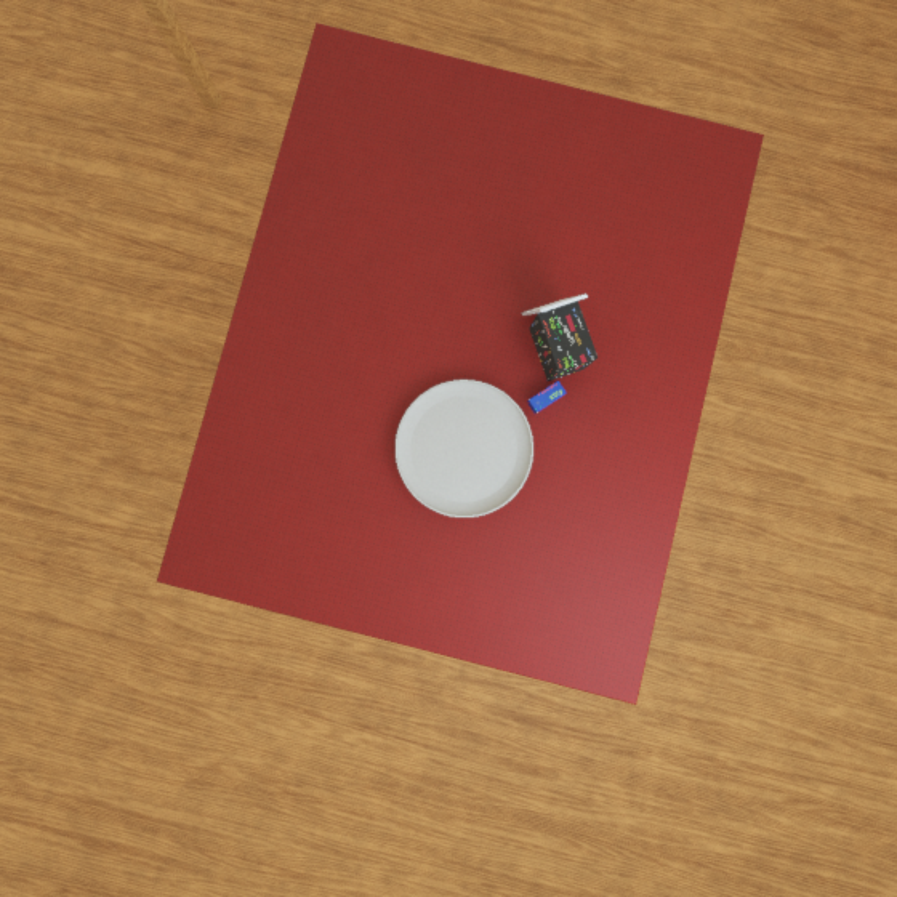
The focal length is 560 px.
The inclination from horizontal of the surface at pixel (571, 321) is 0 deg.
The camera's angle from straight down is 4 deg.
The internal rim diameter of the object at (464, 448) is 196 mm.
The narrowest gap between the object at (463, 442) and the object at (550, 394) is 17 mm.
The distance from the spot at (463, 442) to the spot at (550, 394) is 145 mm.
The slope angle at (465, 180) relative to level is 0 deg.
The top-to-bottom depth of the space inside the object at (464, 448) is 14 mm.
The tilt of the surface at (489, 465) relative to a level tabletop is 0 deg.
